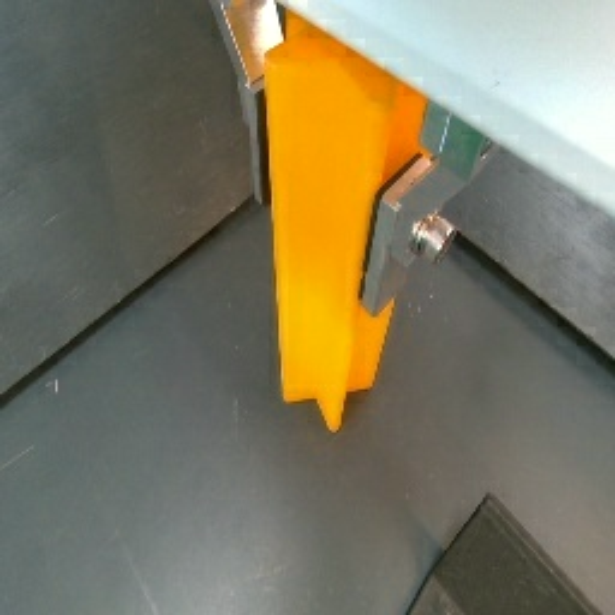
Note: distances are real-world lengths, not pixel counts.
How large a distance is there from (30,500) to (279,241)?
171 millimetres

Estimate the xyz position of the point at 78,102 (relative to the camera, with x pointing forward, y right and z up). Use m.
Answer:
(0.218, -0.130, 0.091)

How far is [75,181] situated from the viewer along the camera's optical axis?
0.22m

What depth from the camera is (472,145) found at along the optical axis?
0.09 m

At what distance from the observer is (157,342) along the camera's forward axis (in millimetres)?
235

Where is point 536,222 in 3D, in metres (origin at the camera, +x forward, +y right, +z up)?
(0.239, 0.152, 0.042)

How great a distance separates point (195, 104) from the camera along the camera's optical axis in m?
0.25

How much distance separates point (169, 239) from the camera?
251 mm

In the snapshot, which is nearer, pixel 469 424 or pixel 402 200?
pixel 402 200

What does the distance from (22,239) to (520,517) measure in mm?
292

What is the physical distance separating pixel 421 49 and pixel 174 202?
0.701 feet

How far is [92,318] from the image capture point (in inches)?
9.07

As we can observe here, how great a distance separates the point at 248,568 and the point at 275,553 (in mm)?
14

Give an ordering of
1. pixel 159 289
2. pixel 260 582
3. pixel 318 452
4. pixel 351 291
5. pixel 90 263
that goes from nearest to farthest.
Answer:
pixel 351 291
pixel 260 582
pixel 318 452
pixel 90 263
pixel 159 289

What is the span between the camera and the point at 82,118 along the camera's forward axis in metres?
0.22

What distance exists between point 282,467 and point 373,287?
10.6 cm

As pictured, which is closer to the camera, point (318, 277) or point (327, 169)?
point (327, 169)

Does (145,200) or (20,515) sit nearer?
(20,515)

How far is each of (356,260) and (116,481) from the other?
0.16m

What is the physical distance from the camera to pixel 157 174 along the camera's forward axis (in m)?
0.24

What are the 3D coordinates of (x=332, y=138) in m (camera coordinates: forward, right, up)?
(0.109, 0.009, 0.038)

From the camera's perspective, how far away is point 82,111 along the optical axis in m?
0.22

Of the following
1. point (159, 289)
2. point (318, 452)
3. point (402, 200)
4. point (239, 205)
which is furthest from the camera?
point (239, 205)
